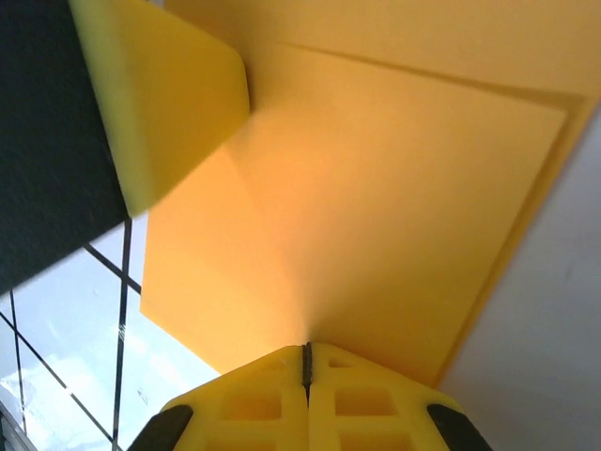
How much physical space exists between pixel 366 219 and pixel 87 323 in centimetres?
14.4

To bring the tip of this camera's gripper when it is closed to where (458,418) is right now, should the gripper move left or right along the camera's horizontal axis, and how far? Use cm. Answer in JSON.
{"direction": "right", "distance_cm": 2.3}

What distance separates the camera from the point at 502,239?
0.211 feet

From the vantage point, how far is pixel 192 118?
0.212 feet

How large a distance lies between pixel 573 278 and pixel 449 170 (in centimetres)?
2.7

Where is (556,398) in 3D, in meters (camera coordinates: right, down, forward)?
(0.046, 0.030, 0.066)

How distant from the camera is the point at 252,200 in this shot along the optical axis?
93 mm

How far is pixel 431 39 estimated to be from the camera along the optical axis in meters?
0.063

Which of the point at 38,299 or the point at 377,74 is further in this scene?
the point at 38,299

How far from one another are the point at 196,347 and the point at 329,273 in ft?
0.201

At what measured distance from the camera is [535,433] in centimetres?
6.9

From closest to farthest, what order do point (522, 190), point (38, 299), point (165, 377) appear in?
point (522, 190) < point (165, 377) < point (38, 299)

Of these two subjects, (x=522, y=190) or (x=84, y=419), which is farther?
(x=84, y=419)

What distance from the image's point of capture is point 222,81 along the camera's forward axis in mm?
73

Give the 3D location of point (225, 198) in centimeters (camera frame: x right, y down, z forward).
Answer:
(-2.0, -0.8, 9.8)

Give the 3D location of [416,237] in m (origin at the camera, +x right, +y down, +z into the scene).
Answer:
(0.023, 0.002, 0.073)

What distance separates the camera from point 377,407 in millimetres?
70

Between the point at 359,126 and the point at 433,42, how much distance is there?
0.063ft

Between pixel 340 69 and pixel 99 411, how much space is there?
0.634ft

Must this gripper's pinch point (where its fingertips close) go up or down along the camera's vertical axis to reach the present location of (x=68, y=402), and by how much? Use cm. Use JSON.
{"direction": "down", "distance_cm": 6.0}

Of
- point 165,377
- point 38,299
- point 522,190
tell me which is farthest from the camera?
point 38,299

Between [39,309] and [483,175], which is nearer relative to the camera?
[483,175]

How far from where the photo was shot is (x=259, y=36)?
0.263 ft

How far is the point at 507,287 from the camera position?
66 millimetres

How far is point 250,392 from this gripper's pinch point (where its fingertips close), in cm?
2.6

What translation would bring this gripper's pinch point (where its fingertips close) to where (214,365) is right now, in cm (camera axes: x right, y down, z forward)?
(-3.0, 1.0, 2.6)

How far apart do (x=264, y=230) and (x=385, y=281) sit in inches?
1.29
